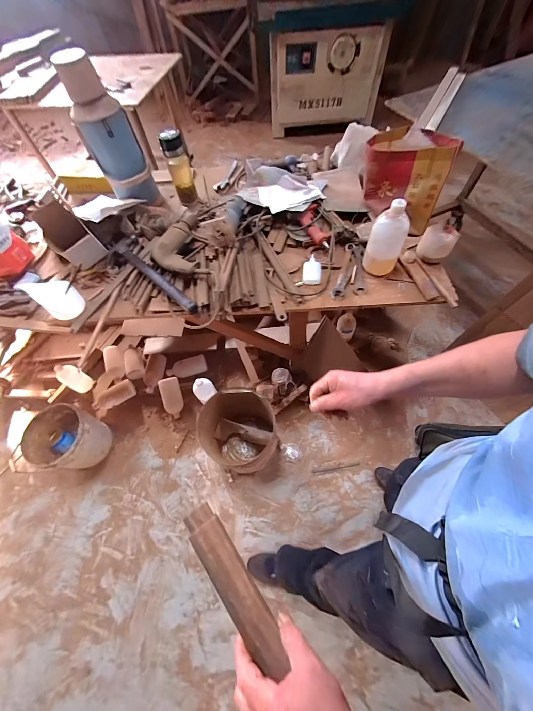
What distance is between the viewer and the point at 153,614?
3.334 ft

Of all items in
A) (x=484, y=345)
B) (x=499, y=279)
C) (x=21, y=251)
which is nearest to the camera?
(x=484, y=345)

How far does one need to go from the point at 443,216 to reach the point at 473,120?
2.219 ft

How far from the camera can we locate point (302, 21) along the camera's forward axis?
1.818 metres

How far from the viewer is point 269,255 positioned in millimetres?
895

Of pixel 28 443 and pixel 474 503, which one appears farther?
pixel 28 443

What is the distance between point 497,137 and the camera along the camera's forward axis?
1092 millimetres

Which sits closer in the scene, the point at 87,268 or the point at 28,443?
the point at 87,268

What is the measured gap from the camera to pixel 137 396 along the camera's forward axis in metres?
1.406

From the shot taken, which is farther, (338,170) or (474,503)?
(338,170)

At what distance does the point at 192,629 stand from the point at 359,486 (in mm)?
833

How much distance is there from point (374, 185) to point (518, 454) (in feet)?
2.959

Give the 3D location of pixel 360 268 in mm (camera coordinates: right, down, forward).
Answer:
(299, -279, 857)

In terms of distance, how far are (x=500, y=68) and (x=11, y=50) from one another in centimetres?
259.9

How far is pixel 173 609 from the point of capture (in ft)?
3.313

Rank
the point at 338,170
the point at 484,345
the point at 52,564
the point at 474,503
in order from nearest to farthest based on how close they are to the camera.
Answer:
1. the point at 474,503
2. the point at 484,345
3. the point at 338,170
4. the point at 52,564

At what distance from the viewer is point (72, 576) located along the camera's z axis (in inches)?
42.97

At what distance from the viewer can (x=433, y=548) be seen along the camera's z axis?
0.310 m

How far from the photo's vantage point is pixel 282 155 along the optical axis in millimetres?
2323

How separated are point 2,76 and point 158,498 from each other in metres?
2.387

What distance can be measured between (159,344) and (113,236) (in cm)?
73.6

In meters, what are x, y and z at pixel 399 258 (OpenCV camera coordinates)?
(0.404, -0.294, 0.819)

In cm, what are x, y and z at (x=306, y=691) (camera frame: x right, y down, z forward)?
(3.9, 32.2, 25.7)
